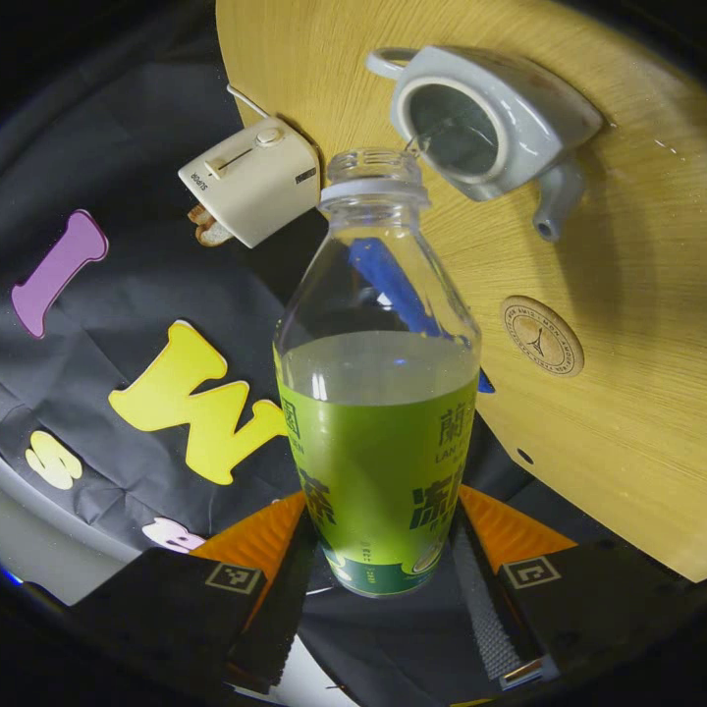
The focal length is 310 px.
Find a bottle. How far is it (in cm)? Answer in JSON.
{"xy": [375, 337], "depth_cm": 6.9}
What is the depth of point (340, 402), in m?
0.07
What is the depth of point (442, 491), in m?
0.09
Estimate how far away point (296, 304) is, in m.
0.08
